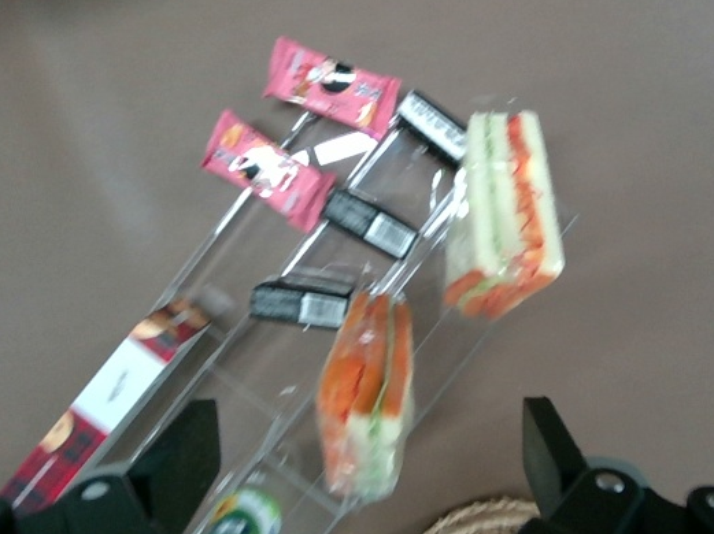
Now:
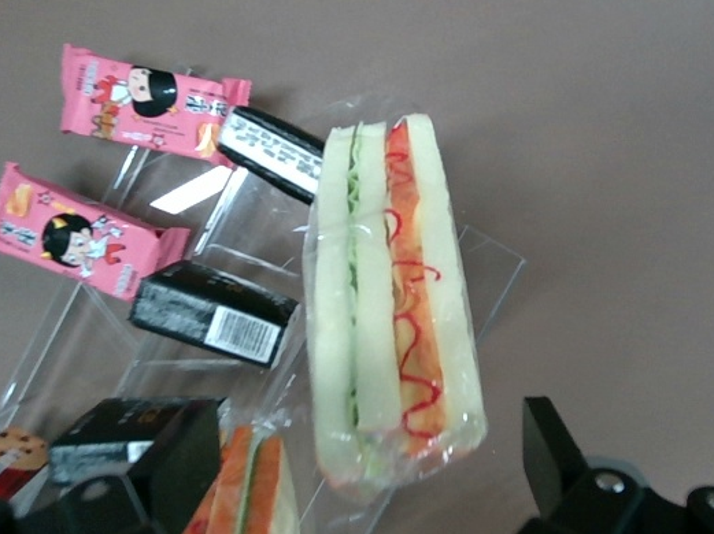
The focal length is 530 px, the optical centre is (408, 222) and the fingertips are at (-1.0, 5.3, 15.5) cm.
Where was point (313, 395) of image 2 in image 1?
[471, 240]
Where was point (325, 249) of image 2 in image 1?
[476, 173]
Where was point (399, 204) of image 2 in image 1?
[517, 157]
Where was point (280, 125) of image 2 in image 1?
[436, 106]
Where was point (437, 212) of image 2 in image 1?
[540, 164]
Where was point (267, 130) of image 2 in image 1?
[431, 107]
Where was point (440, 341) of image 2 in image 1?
[541, 224]
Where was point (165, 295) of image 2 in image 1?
[345, 202]
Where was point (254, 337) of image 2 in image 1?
[396, 240]
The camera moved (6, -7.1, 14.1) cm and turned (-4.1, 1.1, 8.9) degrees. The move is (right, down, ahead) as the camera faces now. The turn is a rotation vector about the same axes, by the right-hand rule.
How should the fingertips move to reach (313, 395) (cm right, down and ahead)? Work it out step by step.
Same point in image 1: (471, 240)
Lens distortion: small
With the camera's turn undone = (471, 240) rotated by (4.1, -1.1, -8.9) degrees = (460, 193)
Parallax in y = 193 - 395 = -202 px
Pixels from centre = 193 - 222 = -29 px
Depth = (focal length * move down - pixels from centre * move ahead) / parallax = (530 * (-7.1) - (-29) * 14.1) / (-202) = (-3763 - (-408.9)) / (-202) = -3354.1 / (-202) = 16.6 cm
Right of the camera = (x - centre x) * depth / focal length = (313 - 408) * 16.6 / 530 = -3.0 cm
Down from the camera = (y - centre y) * depth / focal length = (395 - 222) * 16.6 / 530 = 5.4 cm
From the fingertips = (right, down, depth) - fingertips = (-3.0, 5.4, 16.6) - (-1.0, 5.3, 15.5) = (-2.0, 0.1, 1.1) cm
Between the fingers? maybe
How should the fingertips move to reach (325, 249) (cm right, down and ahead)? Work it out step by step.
Same point in image 1: (476, 173)
Lens distortion: small
With the camera's turn undone = (476, 173) rotated by (4.1, -1.1, -8.9) degrees = (455, 125)
Parallax in x = 455 - 325 = 130 px
Pixels from centre = 455 - 408 = 47 px
Depth = (focal length * move right - pixels from centre * move ahead) / parallax = (530 * 6 - 47 * 14.1) / 130 = (3180 - 662.7) / 130 = 2517.3 / 130 = 19.4 cm
Right of the camera = (x - centre x) * depth / focal length = (325 - 408) * 19.4 / 530 = -3.0 cm
Down from the camera = (y - centre y) * depth / focal length = (249 - 222) * 19.4 / 530 = 1.0 cm
From the fingertips = (right, down, depth) - fingertips = (-3.0, 1.0, 19.4) - (-1.0, 5.3, 15.5) = (-2.0, -4.3, 3.9) cm
Between the fingers? no
